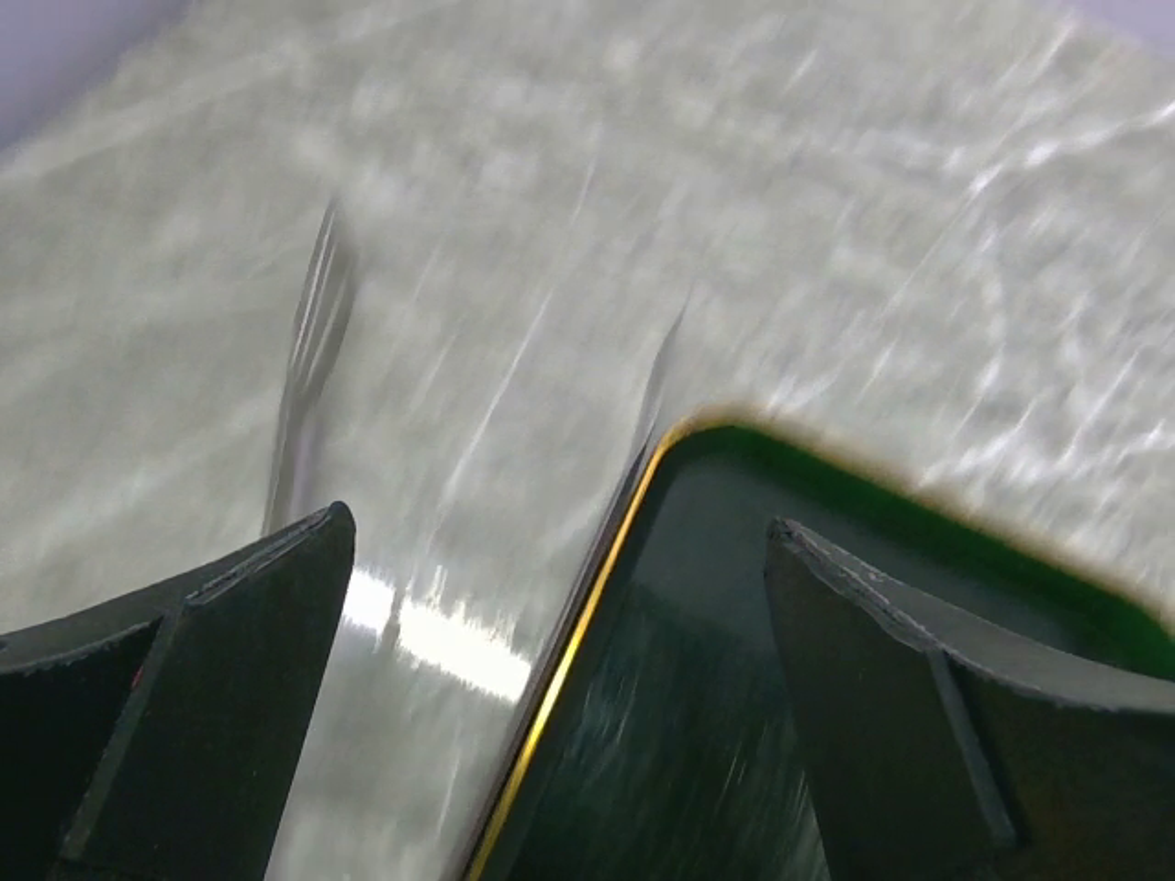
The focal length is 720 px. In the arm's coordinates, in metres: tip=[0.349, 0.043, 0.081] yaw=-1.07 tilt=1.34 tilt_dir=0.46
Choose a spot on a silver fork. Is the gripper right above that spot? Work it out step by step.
Silver fork: pixel (313, 349)
Spot straight below the gripper: (522, 607)
Gap right in the image ≈ -0.073 m
Gap up in the image ≈ 0.079 m
Image right, in the arm's axes = (cos(yaw), sin(yaw)) = (cos(-1.07), sin(-1.07)) = (0.480, -0.877)
Image up, in the arm's axes = (-sin(yaw), cos(yaw)) = (0.877, 0.480)
Move = gap right * image right + gap up * image up = -0.073 * (0.480, -0.877) + 0.079 * (0.877, 0.480) = (0.034, 0.102) m
Target = tip + move = (0.349, 0.043) + (0.034, 0.102) = (0.383, 0.145) m
Length of the move = sqrt(0.034^2 + 0.102^2) = 0.108 m
Lined up (within 0.02 m)? 0.108 >= 0.02, so no
